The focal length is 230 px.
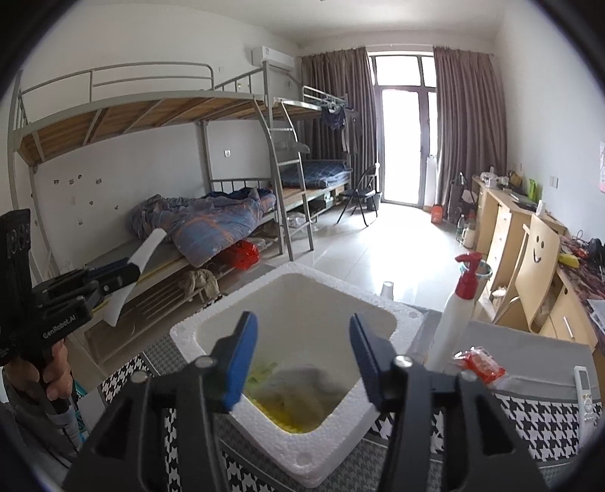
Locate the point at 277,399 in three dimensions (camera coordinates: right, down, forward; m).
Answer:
(-0.032, 0.176, 0.250)

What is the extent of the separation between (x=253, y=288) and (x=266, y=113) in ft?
6.486

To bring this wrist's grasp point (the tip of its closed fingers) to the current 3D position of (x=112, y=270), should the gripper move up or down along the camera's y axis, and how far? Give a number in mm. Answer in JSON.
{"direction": "up", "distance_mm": 25}

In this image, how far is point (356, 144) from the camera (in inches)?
130.06

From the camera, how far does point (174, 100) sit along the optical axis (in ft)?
3.550

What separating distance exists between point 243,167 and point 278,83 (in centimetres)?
165.7

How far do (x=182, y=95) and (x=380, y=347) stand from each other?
5.209 feet

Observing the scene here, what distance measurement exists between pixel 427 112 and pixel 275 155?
2763 millimetres

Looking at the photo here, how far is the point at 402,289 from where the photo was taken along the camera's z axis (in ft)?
5.540

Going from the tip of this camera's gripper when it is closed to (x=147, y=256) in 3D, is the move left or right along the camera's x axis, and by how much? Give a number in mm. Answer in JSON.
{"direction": "left", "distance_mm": 150}

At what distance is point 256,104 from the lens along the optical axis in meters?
1.528

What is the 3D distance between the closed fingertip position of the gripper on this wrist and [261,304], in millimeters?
137

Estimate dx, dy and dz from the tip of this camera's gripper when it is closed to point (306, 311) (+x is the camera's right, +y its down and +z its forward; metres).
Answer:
(0.004, 0.028, 0.145)

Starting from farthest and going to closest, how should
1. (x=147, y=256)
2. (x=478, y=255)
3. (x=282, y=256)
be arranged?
(x=282, y=256)
(x=478, y=255)
(x=147, y=256)

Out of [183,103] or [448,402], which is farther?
[183,103]

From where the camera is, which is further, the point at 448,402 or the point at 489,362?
the point at 489,362

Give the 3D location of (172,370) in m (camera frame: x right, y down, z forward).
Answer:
(-0.223, 0.194, 0.319)

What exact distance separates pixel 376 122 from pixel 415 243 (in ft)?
6.774

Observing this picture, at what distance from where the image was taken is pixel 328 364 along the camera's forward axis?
0.271 meters

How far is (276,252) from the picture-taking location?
7.674ft

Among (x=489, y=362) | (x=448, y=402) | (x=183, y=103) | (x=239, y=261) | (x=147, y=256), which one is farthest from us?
(x=239, y=261)

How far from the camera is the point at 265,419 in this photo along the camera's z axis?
119 mm

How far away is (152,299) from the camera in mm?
1556

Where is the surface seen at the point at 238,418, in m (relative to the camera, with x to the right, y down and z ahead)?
(-0.042, 0.102, 0.118)

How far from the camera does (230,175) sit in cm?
272.4

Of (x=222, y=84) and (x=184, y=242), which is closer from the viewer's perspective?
(x=184, y=242)

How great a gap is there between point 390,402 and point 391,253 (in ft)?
7.616
